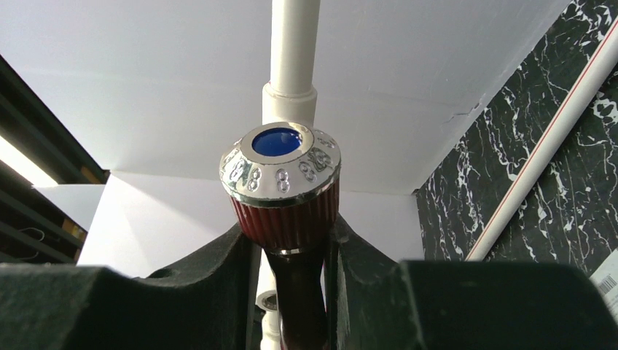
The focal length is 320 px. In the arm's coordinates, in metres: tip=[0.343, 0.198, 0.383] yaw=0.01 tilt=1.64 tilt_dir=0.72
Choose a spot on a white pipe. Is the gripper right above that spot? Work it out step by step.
White pipe: at (603, 60)
Going straight down, the gripper lands: right of the picture
Offset right in the picture ≈ 0.180 m (measured in the arm's xy plane; from this camera angle, the point appears left of the landing spot)
Offset up in the picture ≈ 0.214 m
Picture right, in the arm's axes = (cos(yaw), sin(yaw)) = (cos(0.01), sin(0.01)) = (1.000, 0.010)
Picture up, in the arm's axes = (-sin(yaw), cos(yaw)) = (-0.010, 1.000)
Move = offset right × picture right + offset up × picture up = 0.180 × (1.000, 0.010) + 0.214 × (-0.010, 1.000) = (0.178, 0.216) m
Target = tip + move = (0.343, 0.198) + (0.178, 0.216) = (0.521, 0.414) m
Distance to move = √(0.178² + 0.216²) = 0.280 m
Lined up (within 0.02 m)? 0.280 ≥ 0.02, so no
